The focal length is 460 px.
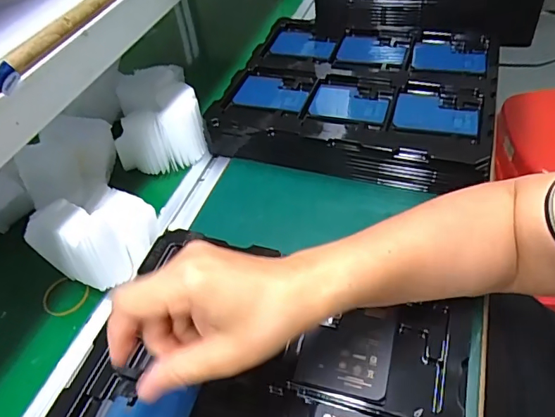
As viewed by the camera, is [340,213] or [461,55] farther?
[461,55]

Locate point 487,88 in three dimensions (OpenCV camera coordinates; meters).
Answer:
(0.245, -0.140, 0.539)

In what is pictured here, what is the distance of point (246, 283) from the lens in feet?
0.866

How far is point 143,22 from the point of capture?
0.417 meters

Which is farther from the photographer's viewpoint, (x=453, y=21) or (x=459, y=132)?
(x=453, y=21)

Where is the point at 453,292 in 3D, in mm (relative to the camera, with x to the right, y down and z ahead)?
(134, 64, 351)

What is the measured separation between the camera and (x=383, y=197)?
50.7 cm

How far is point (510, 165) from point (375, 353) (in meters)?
0.735

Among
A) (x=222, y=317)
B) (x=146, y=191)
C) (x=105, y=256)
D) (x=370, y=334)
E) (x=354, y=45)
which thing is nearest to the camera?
(x=222, y=317)

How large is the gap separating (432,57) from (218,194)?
0.341 metres

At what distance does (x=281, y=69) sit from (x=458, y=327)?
39.8 centimetres

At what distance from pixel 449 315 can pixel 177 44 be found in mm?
977

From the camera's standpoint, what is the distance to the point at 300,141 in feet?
1.671

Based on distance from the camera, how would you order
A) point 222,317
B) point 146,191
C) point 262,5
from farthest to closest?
point 262,5 > point 146,191 > point 222,317

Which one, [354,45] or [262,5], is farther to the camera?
[262,5]

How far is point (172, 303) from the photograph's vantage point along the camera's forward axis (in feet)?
0.831

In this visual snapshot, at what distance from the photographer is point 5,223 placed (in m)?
0.506

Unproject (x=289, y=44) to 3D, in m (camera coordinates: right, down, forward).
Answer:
(0.017, -0.246, 0.690)

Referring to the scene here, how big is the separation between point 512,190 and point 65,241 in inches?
14.88

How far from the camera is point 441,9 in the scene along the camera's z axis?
67.0 centimetres

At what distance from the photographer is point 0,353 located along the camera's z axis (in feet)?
1.642

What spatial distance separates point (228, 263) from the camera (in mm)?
269

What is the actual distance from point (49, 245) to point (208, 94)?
0.911 metres
